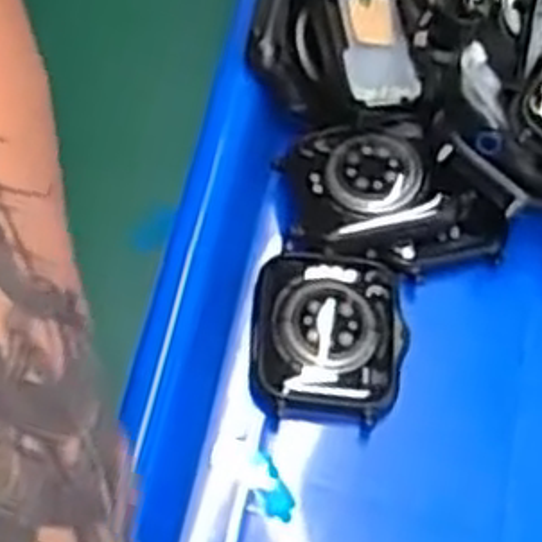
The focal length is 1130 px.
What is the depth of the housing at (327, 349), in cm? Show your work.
Endpoints: (327, 256), (329, 418)
Real span ≈ 4.2 cm
Span in pixels = √((329 - 327)² + (418 - 256)²) = 162 px
Distance = focal length · real span / span in pixels = 1130 · 4.2 / 162 = 29.3 cm
